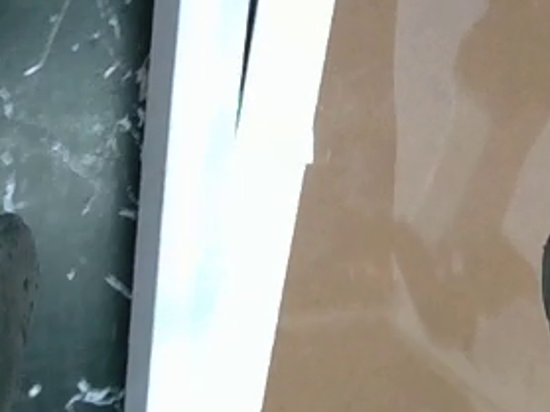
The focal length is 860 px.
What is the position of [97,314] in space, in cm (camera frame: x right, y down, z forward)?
(-5.4, 3.3, 26.9)

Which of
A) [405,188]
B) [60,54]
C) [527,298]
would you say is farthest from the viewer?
[527,298]

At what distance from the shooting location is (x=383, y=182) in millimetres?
290

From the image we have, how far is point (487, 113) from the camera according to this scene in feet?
0.974

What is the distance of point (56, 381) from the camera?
10.68 inches

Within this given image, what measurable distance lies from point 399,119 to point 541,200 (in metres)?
0.075

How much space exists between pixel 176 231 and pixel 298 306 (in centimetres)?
6.4

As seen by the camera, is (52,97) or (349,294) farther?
(349,294)

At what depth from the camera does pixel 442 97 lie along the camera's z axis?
288 mm

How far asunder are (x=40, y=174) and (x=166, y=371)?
73 millimetres

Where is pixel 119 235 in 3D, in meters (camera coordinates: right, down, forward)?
(-0.047, 0.008, 0.262)

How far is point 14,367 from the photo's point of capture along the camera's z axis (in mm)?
142

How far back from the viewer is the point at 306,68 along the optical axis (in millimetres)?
264

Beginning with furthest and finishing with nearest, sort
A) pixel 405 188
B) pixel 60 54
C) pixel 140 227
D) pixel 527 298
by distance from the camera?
pixel 527 298 > pixel 405 188 > pixel 140 227 > pixel 60 54

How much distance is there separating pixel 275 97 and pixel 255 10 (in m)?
0.028

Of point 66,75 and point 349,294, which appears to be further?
point 349,294

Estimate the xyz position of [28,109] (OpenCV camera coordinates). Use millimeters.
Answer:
(-68, -27, 238)

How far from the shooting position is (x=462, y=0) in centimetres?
27.6

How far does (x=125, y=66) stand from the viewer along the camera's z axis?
244 millimetres

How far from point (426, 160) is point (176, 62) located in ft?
0.345

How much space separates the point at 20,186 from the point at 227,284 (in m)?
0.074

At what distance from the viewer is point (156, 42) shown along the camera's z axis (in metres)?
0.237

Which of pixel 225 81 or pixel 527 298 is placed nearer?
pixel 225 81
